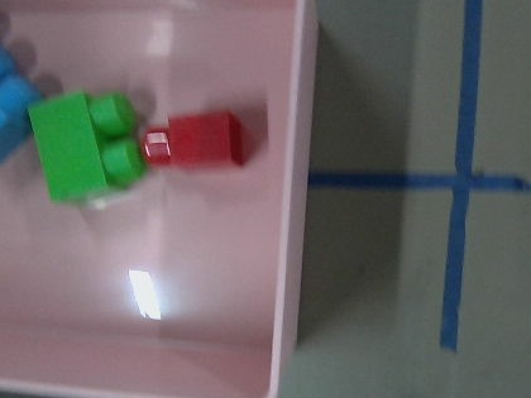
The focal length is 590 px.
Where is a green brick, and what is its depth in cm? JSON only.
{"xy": [89, 152], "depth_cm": 35.8}
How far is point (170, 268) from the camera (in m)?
0.389
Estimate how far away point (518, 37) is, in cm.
34.1
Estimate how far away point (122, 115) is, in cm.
36.3
